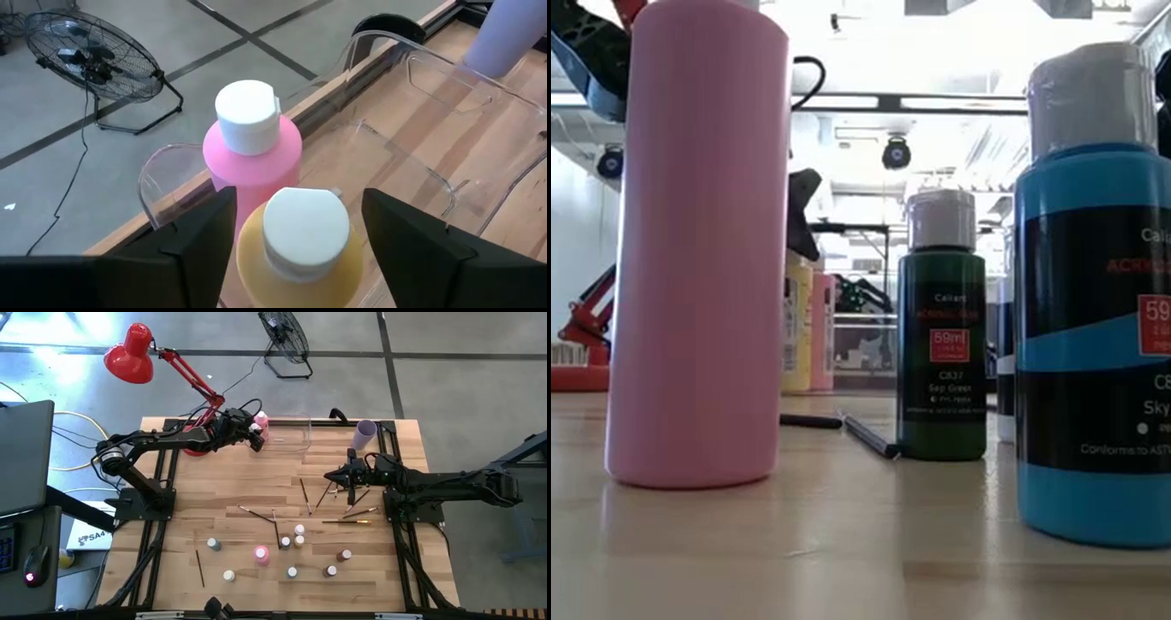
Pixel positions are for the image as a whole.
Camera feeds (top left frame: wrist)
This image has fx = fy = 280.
Give the lateral move that would center the gripper on the yellow-orange bottle at x=298, y=248. Use centimetres. Answer in a sentence.
It's 0.3 cm left.
